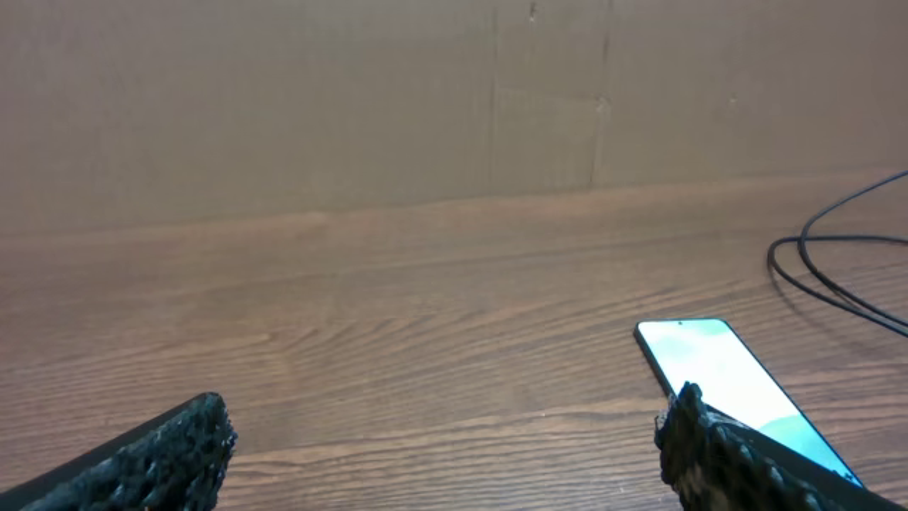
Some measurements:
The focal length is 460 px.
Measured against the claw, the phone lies right.
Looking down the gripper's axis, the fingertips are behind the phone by 21cm.
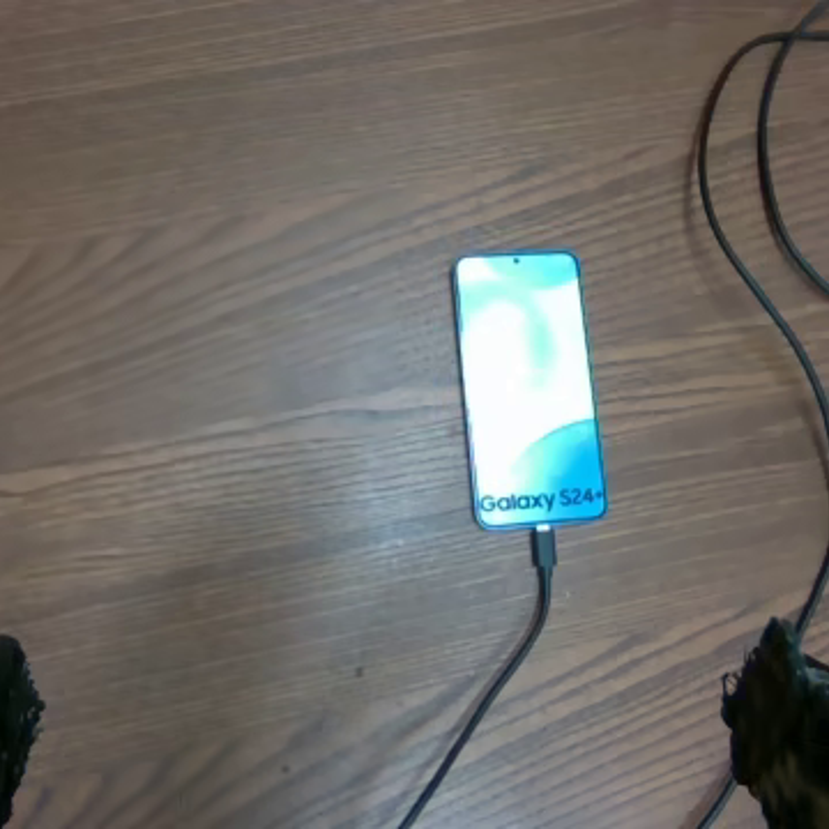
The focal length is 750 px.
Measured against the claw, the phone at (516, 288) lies right.
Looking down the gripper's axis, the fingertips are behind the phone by 35cm.
